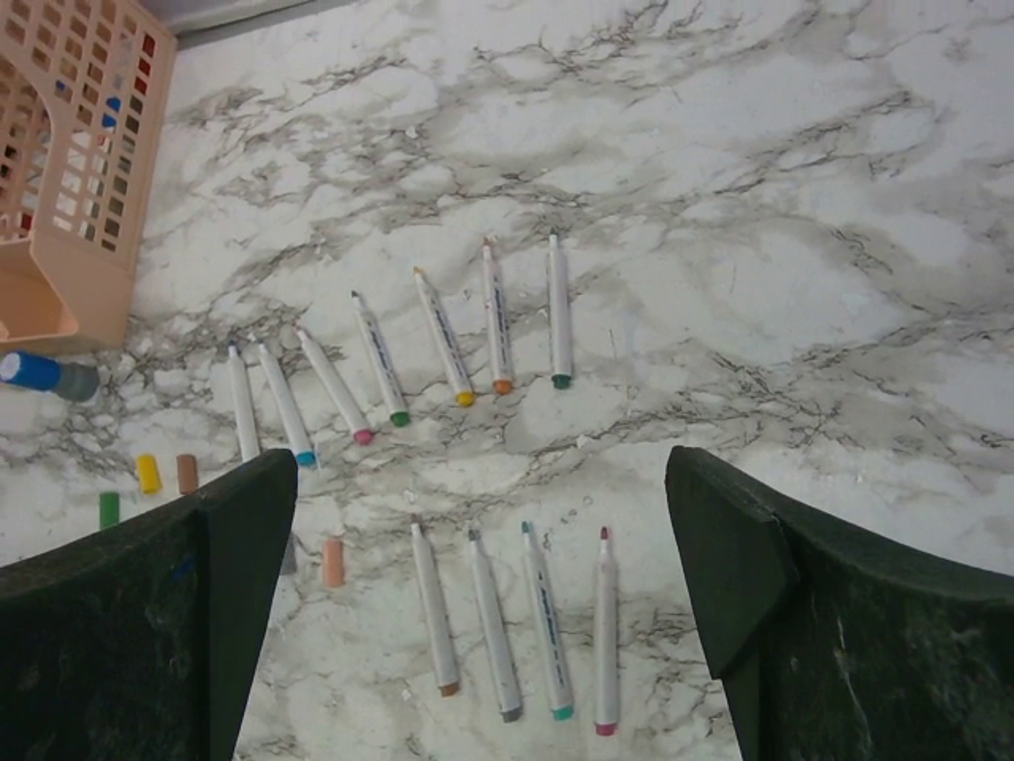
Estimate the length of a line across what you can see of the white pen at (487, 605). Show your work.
Real size ≈ 11.3 cm
Endpoints: (470, 530), (514, 720)
Size in pixels = √((514 − 470)² + (720 − 530)²) = 195 px
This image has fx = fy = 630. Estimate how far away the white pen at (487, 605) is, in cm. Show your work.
Depth = focal length × real size / size in pixels = 630 × 11.3 / 195 = 36.5 cm
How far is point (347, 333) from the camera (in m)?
0.466
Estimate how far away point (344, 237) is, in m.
0.487
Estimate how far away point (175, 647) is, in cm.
9.3
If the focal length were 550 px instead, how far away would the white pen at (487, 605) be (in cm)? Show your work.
Depth = focal length × real size / size in pixels = 550 × 11.3 / 195 = 31.9 cm
